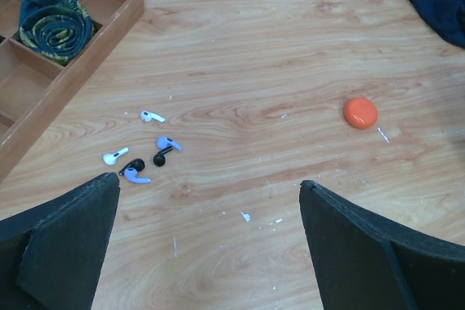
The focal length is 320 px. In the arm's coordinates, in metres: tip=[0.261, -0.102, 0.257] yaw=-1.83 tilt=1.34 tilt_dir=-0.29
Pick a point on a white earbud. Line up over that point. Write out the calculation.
White earbud: at (146, 116)
Going straight down, the gripper lands at: (178, 255)
Offset right in the picture ≈ -0.055 m
Offset up in the picture ≈ 0.169 m
Picture right, in the arm's axes = (cos(yaw), sin(yaw)) = (cos(-1.83), sin(-1.83)) = (-0.256, -0.967)
Picture up, in the arm's axes = (-sin(yaw), cos(yaw)) = (0.967, -0.256)
Move = offset right * picture right + offset up * picture up = -0.055 * (-0.256, -0.967) + 0.169 * (0.967, -0.256) = (0.178, 0.010) m
Goal = tip + move = (0.261, -0.102) + (0.178, 0.010) = (0.439, -0.092) m
Distance to move = sqrt(0.178^2 + 0.010^2) = 0.178 m
Lined up before the move (within 0.02 m)? 0.178 >= 0.02, so no
